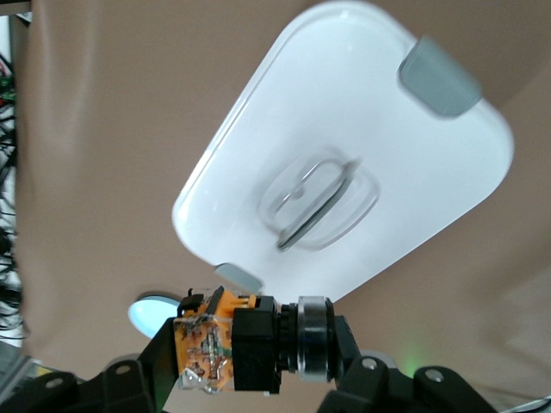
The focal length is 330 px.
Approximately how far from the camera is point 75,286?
2.599 ft

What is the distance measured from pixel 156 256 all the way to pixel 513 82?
64.5 centimetres

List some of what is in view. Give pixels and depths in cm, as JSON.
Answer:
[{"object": "box", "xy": [344, 173], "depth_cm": 31.5}]

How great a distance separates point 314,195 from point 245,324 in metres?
0.22

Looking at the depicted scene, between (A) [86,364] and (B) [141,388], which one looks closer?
(B) [141,388]

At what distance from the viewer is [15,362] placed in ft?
3.66

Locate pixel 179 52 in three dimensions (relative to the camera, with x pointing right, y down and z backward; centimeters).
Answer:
(-12.5, -20.0, -42.4)

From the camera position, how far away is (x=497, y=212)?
1.597ft

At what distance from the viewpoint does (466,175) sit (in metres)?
0.29

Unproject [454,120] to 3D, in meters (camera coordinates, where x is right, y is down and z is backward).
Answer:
(0.143, -0.071, -0.267)

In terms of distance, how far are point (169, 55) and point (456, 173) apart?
0.37 meters

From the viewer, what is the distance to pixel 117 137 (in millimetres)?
517

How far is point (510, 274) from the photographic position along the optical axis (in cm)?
54.7

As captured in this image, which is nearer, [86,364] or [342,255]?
[342,255]

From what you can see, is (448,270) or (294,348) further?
(448,270)

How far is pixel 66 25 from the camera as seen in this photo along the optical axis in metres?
0.43

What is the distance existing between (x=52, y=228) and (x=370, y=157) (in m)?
0.67

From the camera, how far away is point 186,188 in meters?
0.37
